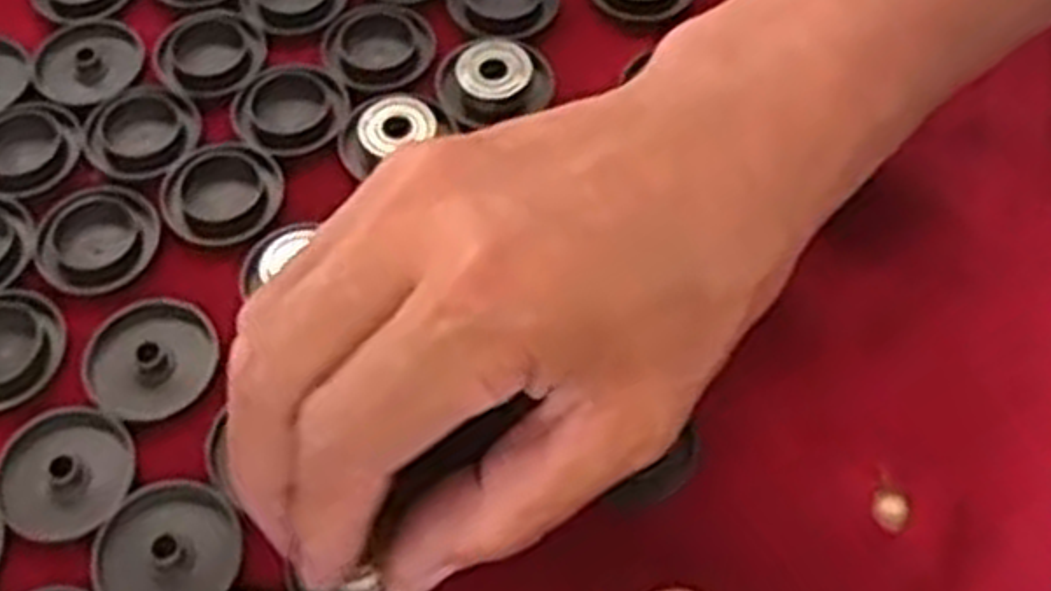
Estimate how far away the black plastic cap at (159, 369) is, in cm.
33.3
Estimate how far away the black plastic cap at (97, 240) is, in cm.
35.8
